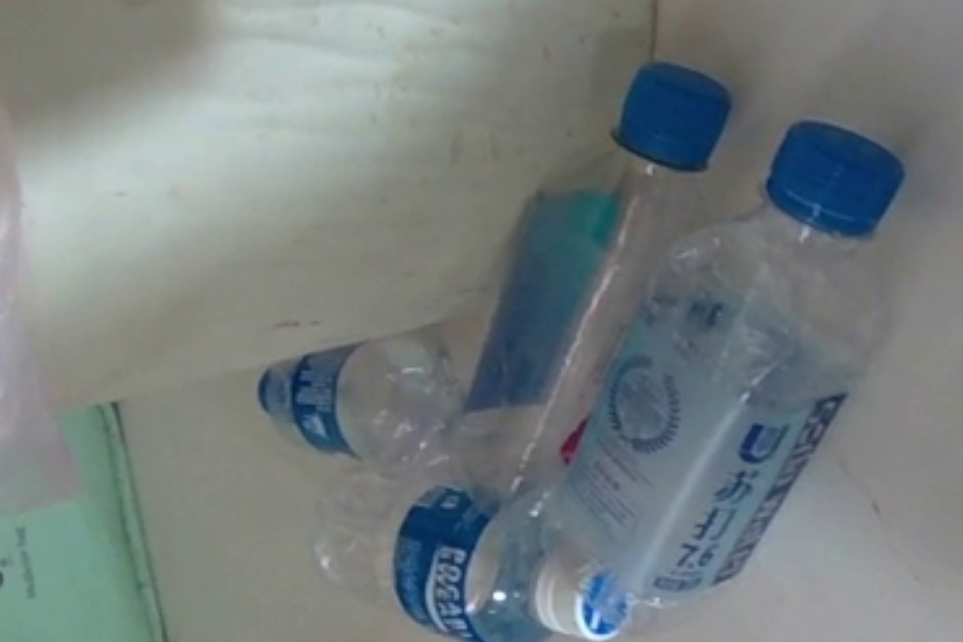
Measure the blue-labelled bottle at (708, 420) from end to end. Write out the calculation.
Actual size ≈ 14.7 cm
Edges: (624, 590), (852, 135)
Apparent size = √((852 − 624)² + (590 − 135)²) = 509 px
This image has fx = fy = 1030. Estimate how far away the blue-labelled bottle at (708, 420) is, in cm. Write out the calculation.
Depth = focal length × actual size / apparent size = 1030 × 14.7 / 509 = 29.7 cm
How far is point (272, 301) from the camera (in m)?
0.294
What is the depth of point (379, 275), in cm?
31.8
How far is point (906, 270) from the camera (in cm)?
28.8
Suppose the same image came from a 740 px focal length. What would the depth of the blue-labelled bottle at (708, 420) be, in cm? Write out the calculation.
Depth = focal length × actual size / apparent size = 740 × 14.7 / 509 = 21.4 cm
